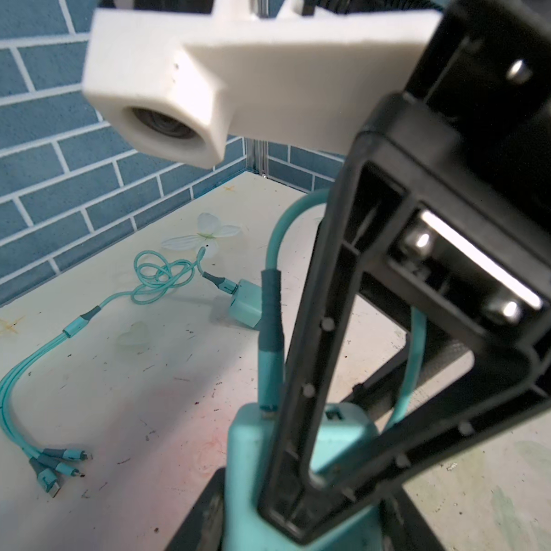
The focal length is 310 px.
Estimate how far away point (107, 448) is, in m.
0.264
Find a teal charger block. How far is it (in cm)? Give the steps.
Location: (245, 308)
Endpoints: (239, 321), (256, 285)
Size in the image = sqrt((256 - 239)^2 + (321 - 285)^2) = 40 px
Actual size ≈ 4.2 cm
Depth = focal length * actual size / size in the image = 310 * 4.2 / 40 = 32.5 cm
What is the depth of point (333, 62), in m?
0.074
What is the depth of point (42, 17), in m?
0.308
